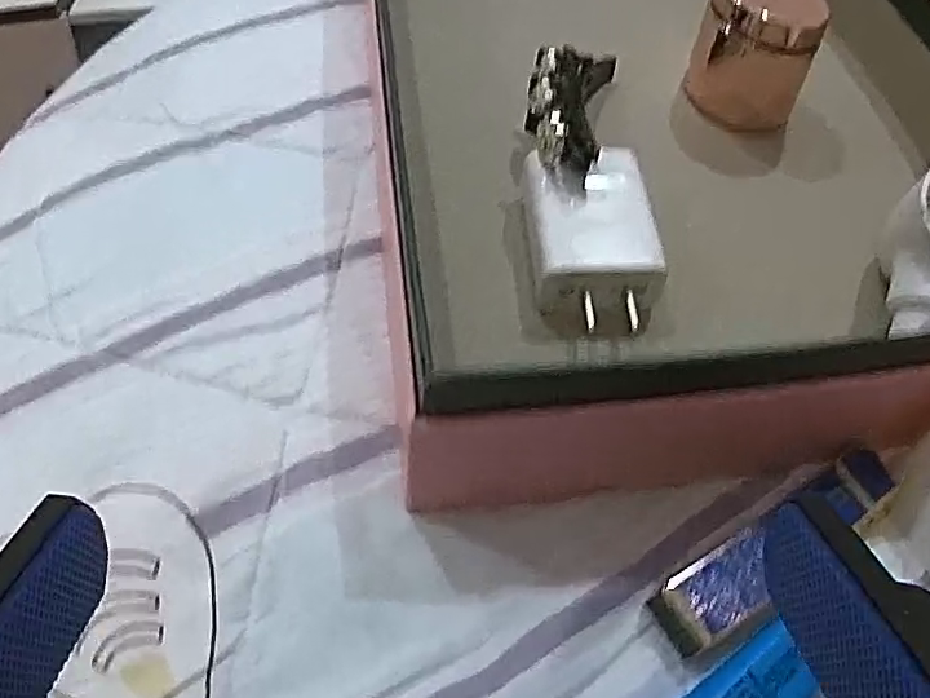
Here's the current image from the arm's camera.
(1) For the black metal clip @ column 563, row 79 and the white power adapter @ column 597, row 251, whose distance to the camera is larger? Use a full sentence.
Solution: Between the white power adapter @ column 597, row 251 and the black metal clip @ column 563, row 79, the one that lies farther from the camera is the black metal clip.
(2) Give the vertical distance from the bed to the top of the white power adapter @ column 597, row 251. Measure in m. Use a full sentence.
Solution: The top of the white power adapter @ column 597, row 251 is 0.024 m above the bed.
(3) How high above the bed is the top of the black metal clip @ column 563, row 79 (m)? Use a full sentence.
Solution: The top of the black metal clip @ column 563, row 79 is 0.035 m above the bed.
